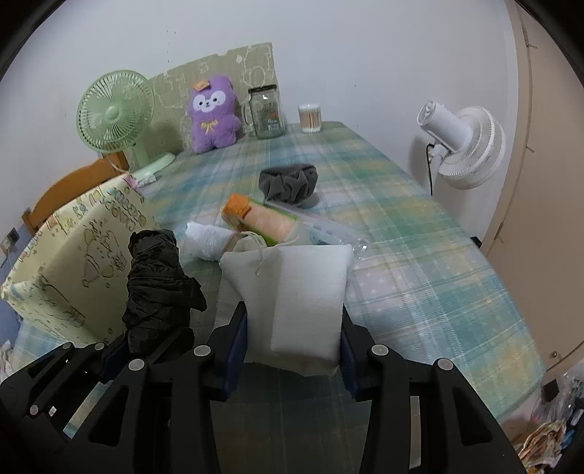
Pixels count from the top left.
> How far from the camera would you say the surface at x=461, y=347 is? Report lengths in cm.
10.9 centimeters
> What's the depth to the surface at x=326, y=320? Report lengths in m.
0.090 meters
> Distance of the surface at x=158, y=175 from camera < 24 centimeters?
No
